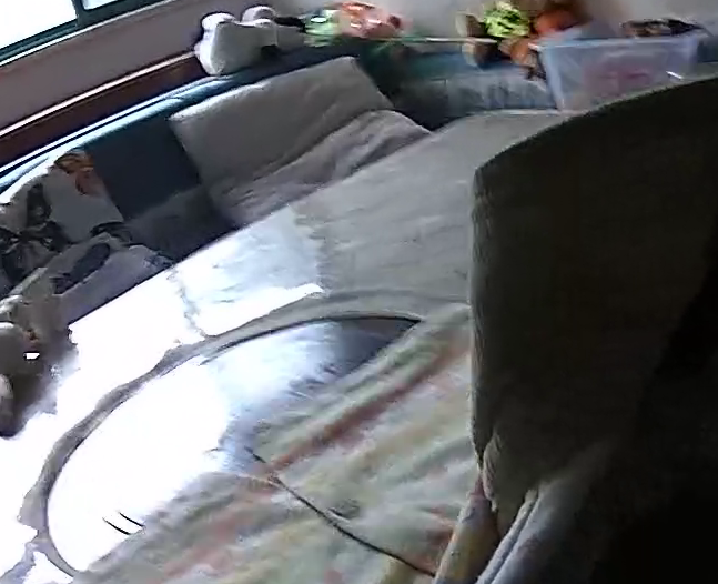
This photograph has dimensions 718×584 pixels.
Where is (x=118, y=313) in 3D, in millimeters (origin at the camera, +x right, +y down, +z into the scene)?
(-216, 14, 724)

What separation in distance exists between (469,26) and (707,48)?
0.817m

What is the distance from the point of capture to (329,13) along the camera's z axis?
103.49 inches

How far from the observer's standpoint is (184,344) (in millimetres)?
606

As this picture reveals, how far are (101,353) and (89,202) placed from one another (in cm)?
139.5

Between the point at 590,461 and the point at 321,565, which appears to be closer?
the point at 590,461

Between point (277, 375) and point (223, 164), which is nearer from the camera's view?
point (277, 375)

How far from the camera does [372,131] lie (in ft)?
7.189

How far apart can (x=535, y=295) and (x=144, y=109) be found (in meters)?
2.181

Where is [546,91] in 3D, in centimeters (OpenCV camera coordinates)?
(46.3, -52.3, 203.4)

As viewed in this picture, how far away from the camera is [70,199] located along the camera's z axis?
1.905 meters

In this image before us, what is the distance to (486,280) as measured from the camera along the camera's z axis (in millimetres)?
143

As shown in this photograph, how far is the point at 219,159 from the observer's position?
7.003 ft

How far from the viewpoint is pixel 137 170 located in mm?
2068

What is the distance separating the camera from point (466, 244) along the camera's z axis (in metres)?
0.633

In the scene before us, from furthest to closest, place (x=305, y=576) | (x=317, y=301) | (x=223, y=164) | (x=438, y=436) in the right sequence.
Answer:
1. (x=223, y=164)
2. (x=317, y=301)
3. (x=438, y=436)
4. (x=305, y=576)

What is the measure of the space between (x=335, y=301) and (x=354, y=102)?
177.5cm

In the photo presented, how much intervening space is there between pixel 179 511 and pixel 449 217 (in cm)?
38.7

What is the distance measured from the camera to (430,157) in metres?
0.915

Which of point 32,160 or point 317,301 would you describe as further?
point 32,160

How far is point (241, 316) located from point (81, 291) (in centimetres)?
128.9

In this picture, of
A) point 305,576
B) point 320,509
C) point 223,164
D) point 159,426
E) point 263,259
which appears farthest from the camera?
point 223,164

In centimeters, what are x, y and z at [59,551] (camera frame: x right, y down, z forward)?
(-16.0, 12.9, 39.9)
